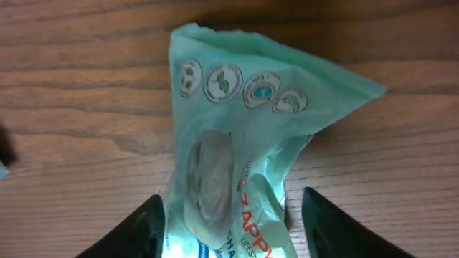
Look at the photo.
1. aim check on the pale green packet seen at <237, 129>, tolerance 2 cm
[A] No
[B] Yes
A
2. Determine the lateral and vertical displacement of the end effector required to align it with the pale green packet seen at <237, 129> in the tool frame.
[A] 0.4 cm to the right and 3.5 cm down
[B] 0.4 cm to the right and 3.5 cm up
B
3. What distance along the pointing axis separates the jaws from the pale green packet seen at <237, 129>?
0.7 cm
